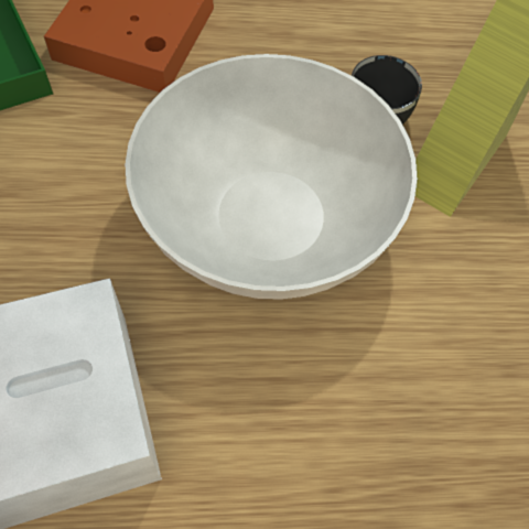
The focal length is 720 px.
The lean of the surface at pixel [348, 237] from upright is 53°.
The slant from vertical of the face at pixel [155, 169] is 31°.
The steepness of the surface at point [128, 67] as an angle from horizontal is 89°.
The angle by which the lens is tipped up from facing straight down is 29°.
